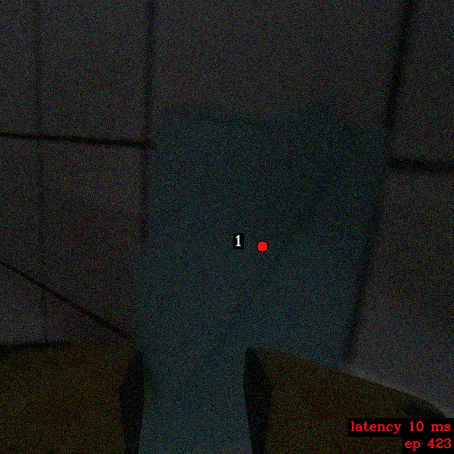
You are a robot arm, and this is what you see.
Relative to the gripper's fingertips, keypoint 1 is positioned 3 cm to the right, 1 cm up and 5 cm forward.
